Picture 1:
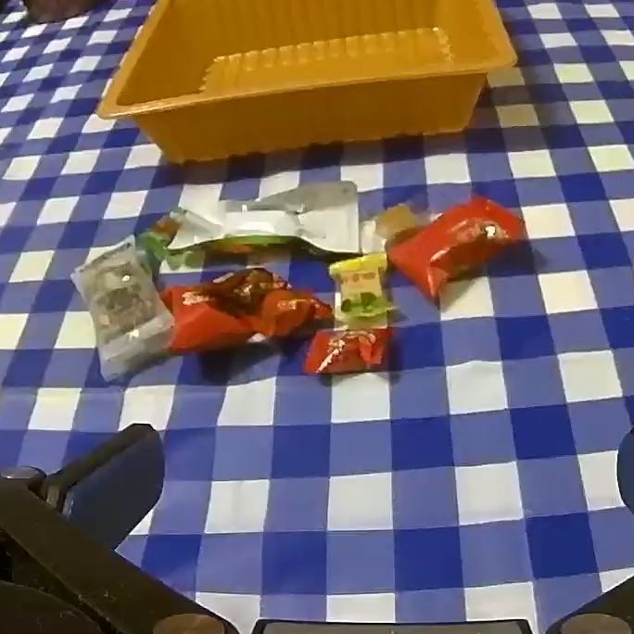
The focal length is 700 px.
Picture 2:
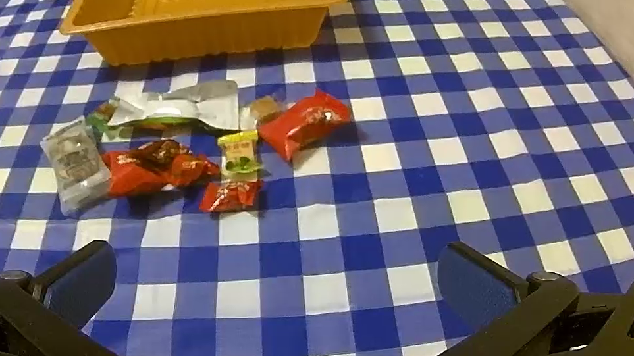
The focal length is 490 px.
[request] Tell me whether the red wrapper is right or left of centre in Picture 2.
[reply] left
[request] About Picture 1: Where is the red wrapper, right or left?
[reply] right
